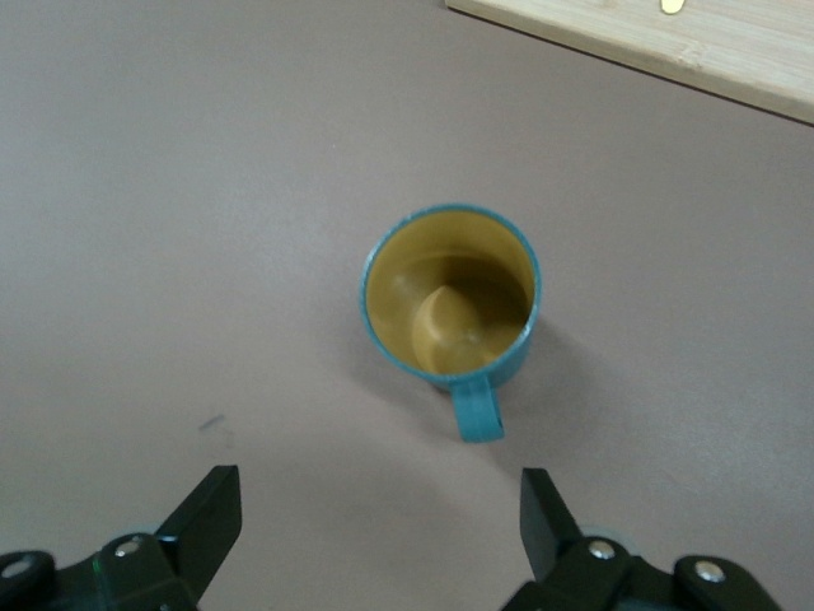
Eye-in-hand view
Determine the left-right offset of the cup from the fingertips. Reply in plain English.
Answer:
Best guess: 36 millimetres right.
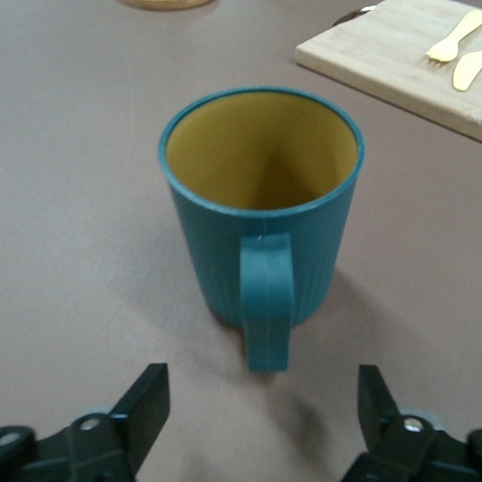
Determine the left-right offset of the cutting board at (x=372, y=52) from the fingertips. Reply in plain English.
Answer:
Best guess: 95 millimetres right.
